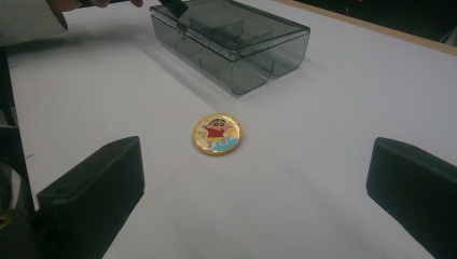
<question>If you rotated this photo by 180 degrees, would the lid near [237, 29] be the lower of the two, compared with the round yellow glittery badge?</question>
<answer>yes</answer>
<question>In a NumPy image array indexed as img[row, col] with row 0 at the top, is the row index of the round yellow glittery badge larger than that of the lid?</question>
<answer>yes</answer>
